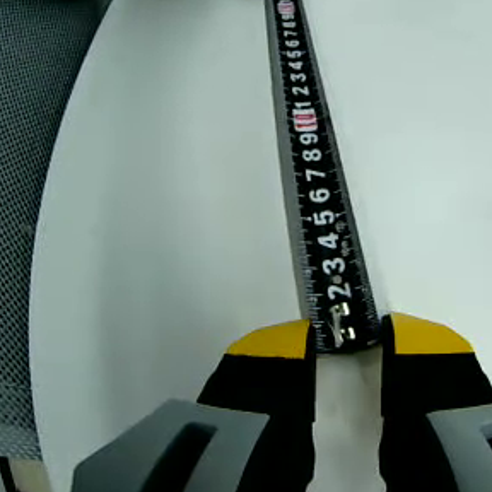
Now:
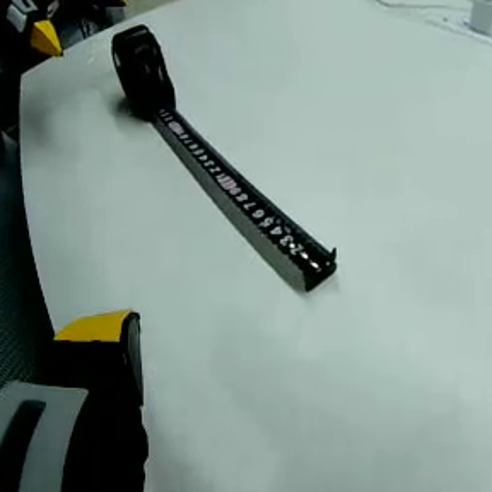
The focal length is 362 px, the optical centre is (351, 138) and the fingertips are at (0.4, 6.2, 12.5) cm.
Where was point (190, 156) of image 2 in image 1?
[279, 55]
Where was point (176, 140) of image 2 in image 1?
[275, 27]
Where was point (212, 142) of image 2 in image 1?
[322, 46]
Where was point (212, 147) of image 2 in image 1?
[315, 56]
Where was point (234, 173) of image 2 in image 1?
[320, 109]
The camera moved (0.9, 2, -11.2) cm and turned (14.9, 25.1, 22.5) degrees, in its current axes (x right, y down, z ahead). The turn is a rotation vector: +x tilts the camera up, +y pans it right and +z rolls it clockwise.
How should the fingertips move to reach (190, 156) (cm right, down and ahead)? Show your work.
Match in image 1: (279, 55)
Lens distortion: too large to triangulate
Depth by eye ~ 26.6 cm
Right of the camera ~ -12.7 cm
Down from the camera ~ 1.4 cm
Offset = (right, down, depth) - fingertips = (-12.7, 1.4, 26.6) - (0.4, 6.2, 12.5) = (-13.1, -4.8, 14.1) cm
Between the fingers? no
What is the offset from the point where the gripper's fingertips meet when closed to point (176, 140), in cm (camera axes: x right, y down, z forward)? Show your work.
Match in image 1: (275, 27)
Lens distortion: too large to triangulate
Depth by eye ~ 28.2 cm
Right of the camera ~ -14.8 cm
Down from the camera ~ 0.2 cm
Offset = (right, down, depth) - fingertips = (-14.8, 0.2, 28.2) - (0.4, 6.2, 12.5) = (-15.2, -6.0, 15.7) cm
Between the fingers? no
